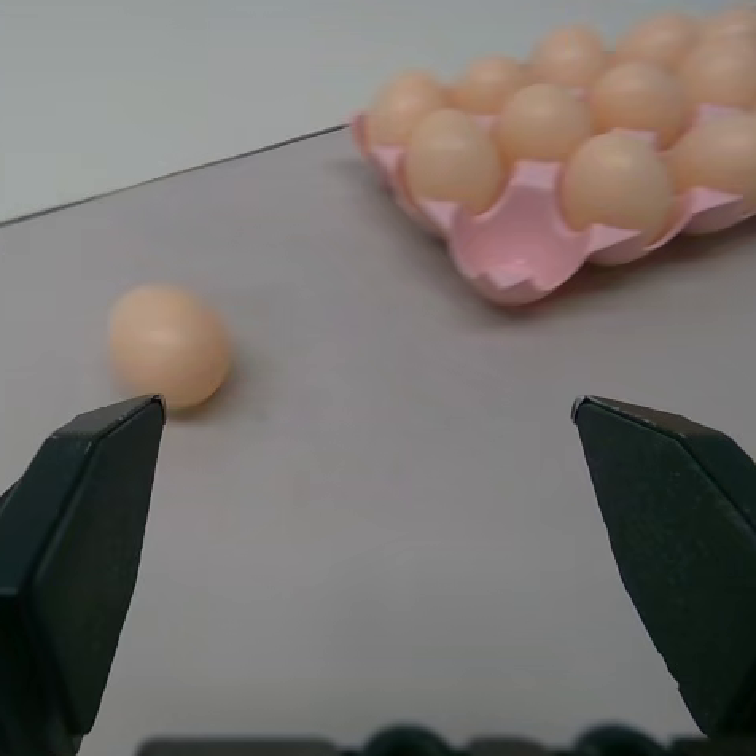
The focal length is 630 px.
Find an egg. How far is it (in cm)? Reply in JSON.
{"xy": [169, 344], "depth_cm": 19.6}
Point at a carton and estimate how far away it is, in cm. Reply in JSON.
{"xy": [526, 239], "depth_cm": 23.9}
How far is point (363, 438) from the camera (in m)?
0.201
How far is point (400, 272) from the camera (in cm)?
25.8
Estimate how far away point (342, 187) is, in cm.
30.3
